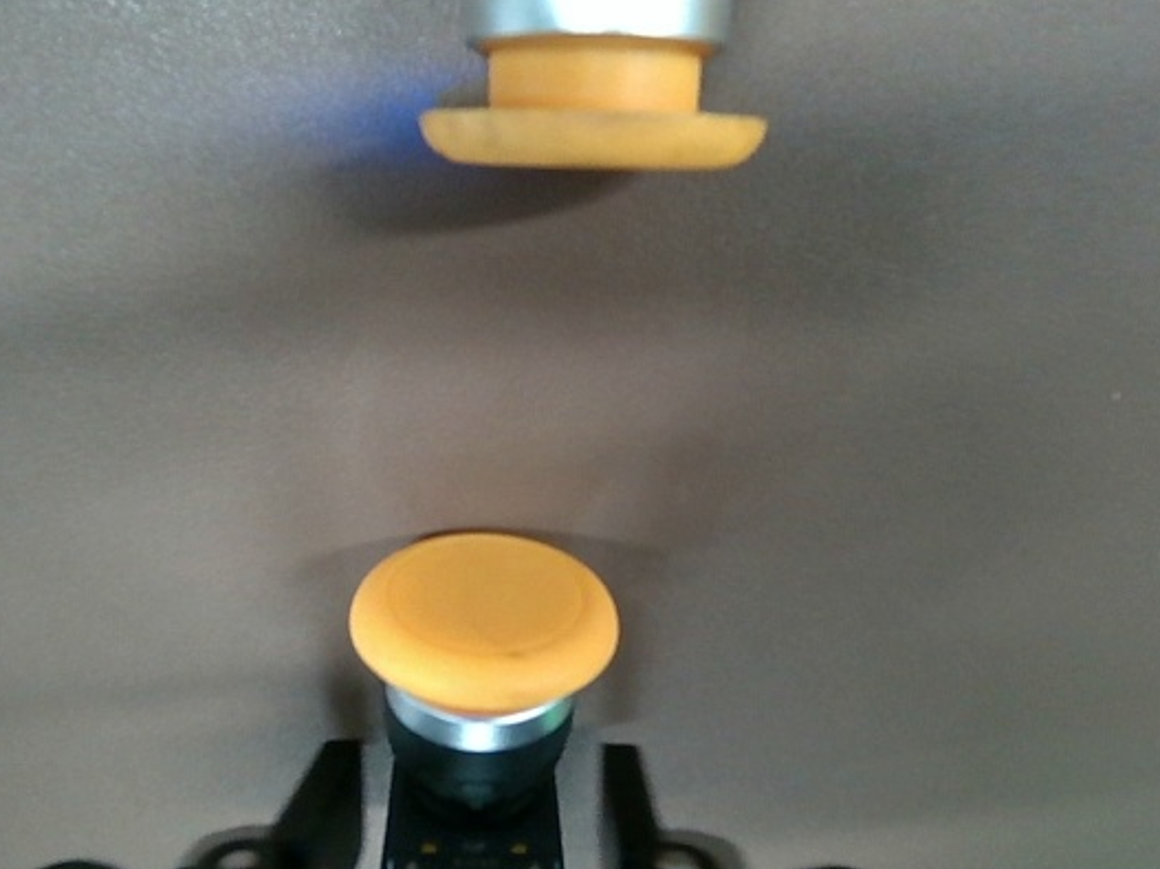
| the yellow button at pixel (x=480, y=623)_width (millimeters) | 38 |
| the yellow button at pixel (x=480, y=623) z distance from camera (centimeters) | 11.9 |
